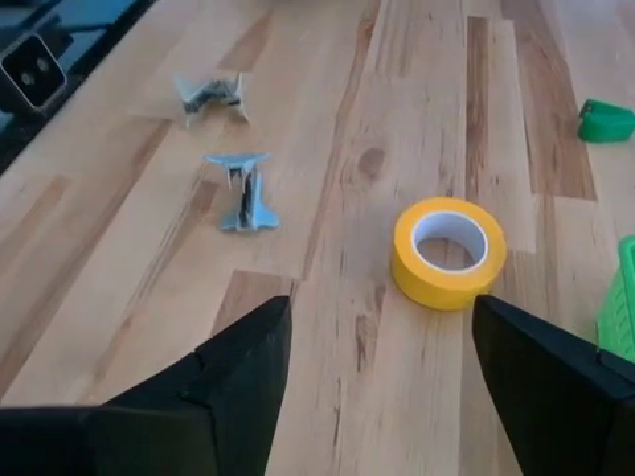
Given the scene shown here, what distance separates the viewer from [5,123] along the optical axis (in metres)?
0.34

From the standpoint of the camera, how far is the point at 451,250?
25.6 centimetres

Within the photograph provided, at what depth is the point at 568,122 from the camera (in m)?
0.32

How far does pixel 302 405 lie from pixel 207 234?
0.12 meters

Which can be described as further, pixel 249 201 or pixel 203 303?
pixel 249 201

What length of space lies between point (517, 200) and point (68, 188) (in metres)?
0.30

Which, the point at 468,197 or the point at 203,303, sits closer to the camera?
the point at 203,303

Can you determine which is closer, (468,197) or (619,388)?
(619,388)

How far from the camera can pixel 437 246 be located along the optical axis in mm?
259

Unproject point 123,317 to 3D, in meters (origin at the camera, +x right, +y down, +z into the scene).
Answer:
(-0.107, 0.044, 0.245)

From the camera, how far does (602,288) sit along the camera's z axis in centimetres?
23.6

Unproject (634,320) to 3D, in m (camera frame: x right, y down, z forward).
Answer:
(0.130, 0.034, 0.165)

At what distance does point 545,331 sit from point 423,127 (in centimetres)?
26.6

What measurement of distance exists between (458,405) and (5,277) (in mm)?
266

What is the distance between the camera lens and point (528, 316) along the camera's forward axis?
0.288ft

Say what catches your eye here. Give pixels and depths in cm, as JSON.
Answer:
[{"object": "yellow tape roll", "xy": [449, 251], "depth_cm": 25.6}, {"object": "blue-grey staple remover", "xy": [249, 213], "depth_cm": 27.0}]

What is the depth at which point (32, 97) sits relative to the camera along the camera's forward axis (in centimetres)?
32.6

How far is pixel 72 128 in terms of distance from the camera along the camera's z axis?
339mm
